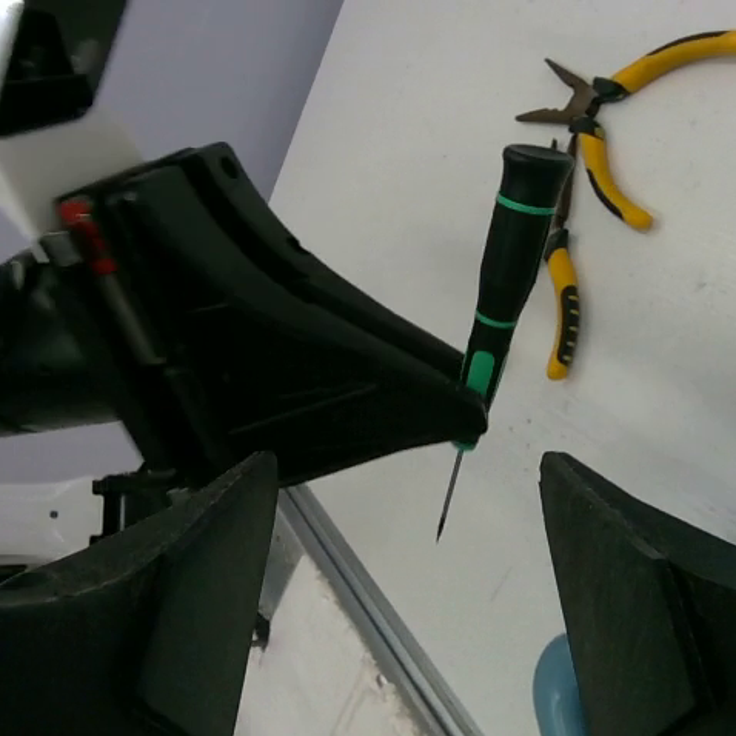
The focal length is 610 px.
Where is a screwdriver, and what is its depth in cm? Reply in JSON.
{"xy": [535, 170], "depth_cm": 15.5}
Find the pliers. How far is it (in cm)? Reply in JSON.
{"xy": [699, 46], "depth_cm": 33.6}
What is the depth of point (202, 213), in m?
0.160
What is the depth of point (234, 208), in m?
0.172
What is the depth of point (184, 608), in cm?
8.8
